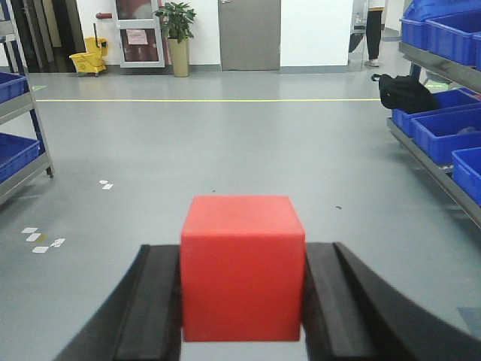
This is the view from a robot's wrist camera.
For the large blue plastic bin located at x=458, y=99 versus the red block, closer to the camera is the red block.
The deep blue bin located at x=19, y=150 sits 2.20 m from the camera.
The red block is approximately 0.03 m in width.
